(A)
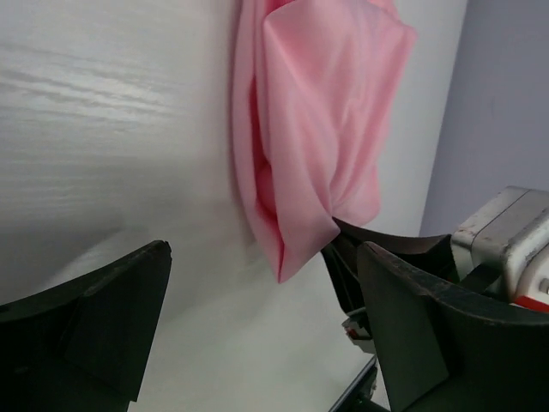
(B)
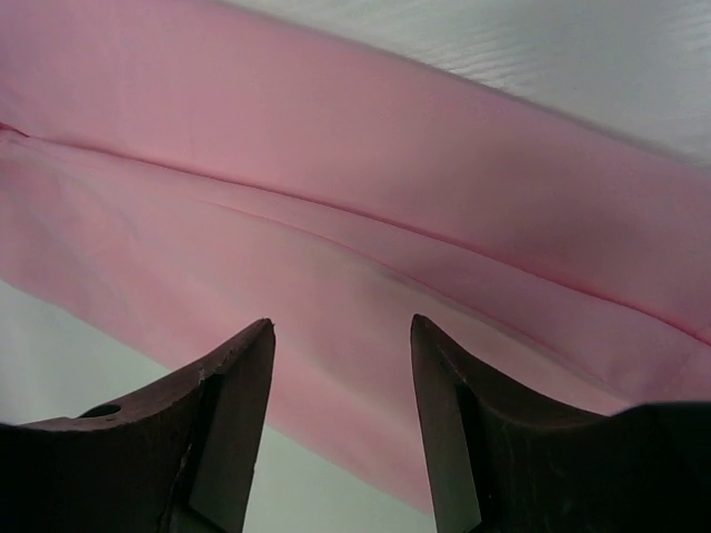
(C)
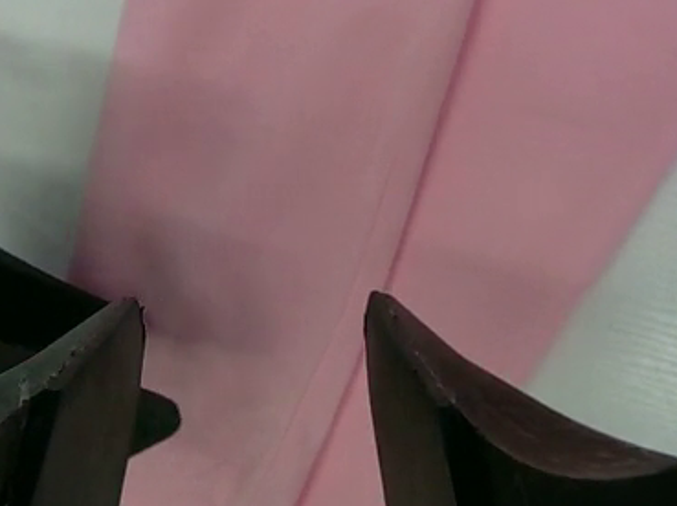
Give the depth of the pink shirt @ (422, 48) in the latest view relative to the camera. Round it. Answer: Around 10 inches
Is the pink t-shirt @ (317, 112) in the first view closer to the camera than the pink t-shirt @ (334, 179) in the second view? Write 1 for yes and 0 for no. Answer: 0
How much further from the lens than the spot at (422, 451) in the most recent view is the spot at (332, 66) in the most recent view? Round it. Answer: Around 6 inches
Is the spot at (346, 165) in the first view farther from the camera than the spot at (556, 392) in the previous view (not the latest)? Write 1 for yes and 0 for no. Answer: 1
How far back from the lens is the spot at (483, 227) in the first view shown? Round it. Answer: Around 5 inches
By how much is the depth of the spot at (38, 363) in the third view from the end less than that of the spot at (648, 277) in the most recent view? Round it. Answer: 7 inches
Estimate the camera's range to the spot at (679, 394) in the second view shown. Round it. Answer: Around 6 inches
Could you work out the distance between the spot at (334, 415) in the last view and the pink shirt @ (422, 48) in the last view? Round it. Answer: Around 6 inches
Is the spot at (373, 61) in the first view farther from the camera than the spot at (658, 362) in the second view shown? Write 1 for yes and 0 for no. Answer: 1
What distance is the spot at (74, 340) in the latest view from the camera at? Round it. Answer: Around 5 inches
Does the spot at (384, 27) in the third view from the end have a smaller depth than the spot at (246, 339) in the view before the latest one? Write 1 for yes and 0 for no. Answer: 0
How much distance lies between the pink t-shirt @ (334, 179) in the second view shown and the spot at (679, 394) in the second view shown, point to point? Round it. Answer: Around 6 inches
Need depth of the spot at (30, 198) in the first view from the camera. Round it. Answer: Around 5 inches
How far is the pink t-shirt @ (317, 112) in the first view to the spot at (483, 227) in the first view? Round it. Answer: Around 5 inches
